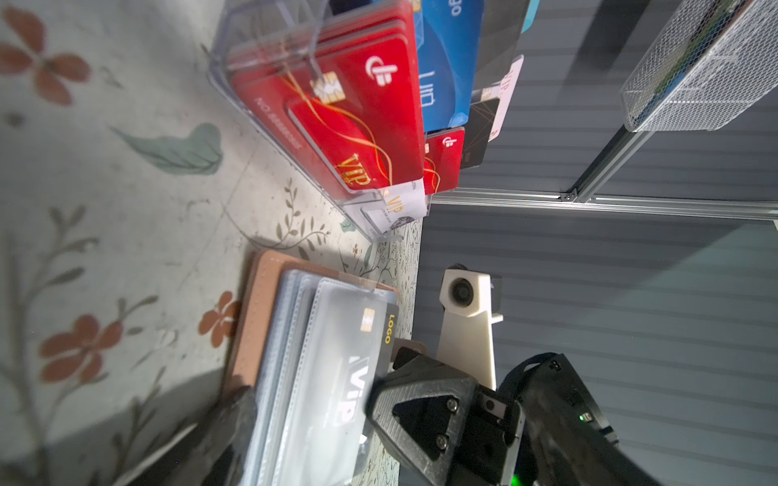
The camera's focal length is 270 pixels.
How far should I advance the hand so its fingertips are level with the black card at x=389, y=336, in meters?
0.062 m.
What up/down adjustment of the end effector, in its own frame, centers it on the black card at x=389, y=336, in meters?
Down: 0.032 m.
